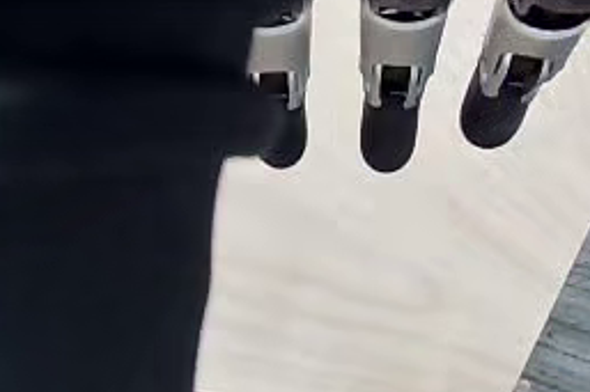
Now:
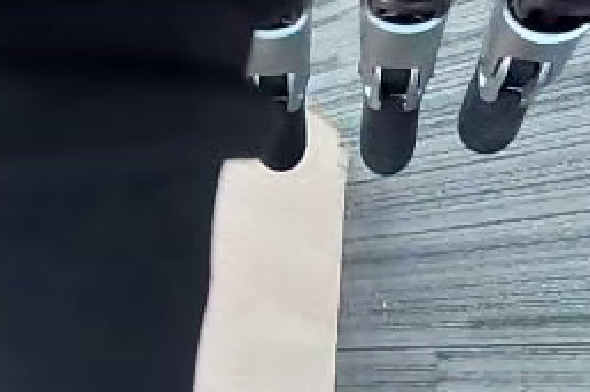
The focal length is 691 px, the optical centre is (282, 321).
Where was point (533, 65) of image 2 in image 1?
on the gripper
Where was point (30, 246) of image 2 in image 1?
on the gripper
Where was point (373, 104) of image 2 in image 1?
on the gripper
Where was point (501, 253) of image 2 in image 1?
out of view
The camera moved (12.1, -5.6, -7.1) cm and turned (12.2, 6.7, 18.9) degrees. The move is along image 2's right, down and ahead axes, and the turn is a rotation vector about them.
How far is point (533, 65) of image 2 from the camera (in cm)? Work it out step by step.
In image 1: it moves with the camera, so can't triangulate
Depth ≈ 14.2 cm
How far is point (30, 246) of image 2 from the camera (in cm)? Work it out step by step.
In image 1: it moves with the camera, so can't triangulate
Depth ≈ 5.2 cm
